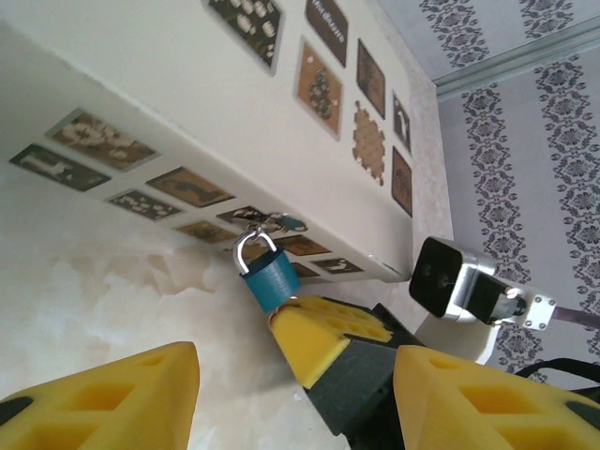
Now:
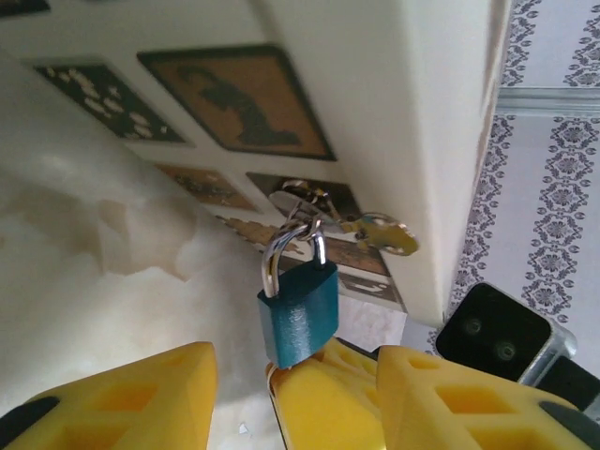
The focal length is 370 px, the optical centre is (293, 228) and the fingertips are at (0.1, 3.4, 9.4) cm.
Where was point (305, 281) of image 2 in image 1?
[263, 260]
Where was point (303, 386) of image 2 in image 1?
[285, 322]
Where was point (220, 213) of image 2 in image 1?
[224, 246]
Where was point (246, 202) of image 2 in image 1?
[228, 232]
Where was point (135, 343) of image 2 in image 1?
[191, 336]
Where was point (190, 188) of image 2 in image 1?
[199, 236]
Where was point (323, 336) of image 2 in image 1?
[287, 288]
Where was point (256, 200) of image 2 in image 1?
[230, 228]
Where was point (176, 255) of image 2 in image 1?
[202, 278]
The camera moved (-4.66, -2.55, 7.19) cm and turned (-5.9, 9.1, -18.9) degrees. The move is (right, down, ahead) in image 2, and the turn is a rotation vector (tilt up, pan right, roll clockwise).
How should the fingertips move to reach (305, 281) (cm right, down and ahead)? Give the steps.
In image 1: (263, 260)
Lens distortion: small
Corrected for the turn = (263, 260) rotated by (5.9, -9.1, 18.9) degrees = (201, 201)
Parallax in x = 201 - 305 = -104 px
Pixels from centre = 201 - 293 = -92 px
Depth = (focal length × move right - pixels from centre × move ahead) / parallax = (370 × (-4.66) - (-92) × 7.19) / (-104) = (-1724.2 - (-661.48)) / (-104) = -1062.72 / (-104) = 10.2 cm
Right of the camera = (x - centre x) × depth / focal length = (305 - 293) × 10.2 / 370 = 0.3 cm
Down from the camera = (y - centre y) × depth / focal length = (281 - 228) × 10.2 / 370 = 1.5 cm
From the fingertips = (right, down, depth) - fingertips = (0.3, 1.5, 10.2) - (0.1, 3.4, 9.4) = (0.2, -1.9, 0.8) cm
Between the fingers? no
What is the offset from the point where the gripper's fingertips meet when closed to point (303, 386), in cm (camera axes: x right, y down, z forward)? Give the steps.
In image 1: (285, 322)
Lens distortion: small
Corrected for the turn = (285, 322) rotated by (5.9, -9.1, 18.9) degrees = (203, 267)
Parallax in y = 267 - 386 = -119 px
Pixels from centre = 267 - 228 = 39 px
Depth = (focal length × move down - pixels from centre × move ahead) / parallax = (370 × (-2.55) - 39 × 7.19) / (-119) = (-943.5 - 280.41) / (-119) = -1223.91 / (-119) = 10.3 cm
Right of the camera = (x - centre x) × depth / focal length = (303 - 293) × 10.3 / 370 = 0.3 cm
Down from the camera = (y - centre y) × depth / focal length = (386 - 228) × 10.3 / 370 = 4.4 cm
From the fingertips = (right, down, depth) - fingertips = (0.3, 4.4, 10.3) - (0.1, 3.4, 9.4) = (0.2, 1.0, 0.9) cm
Between the fingers? maybe
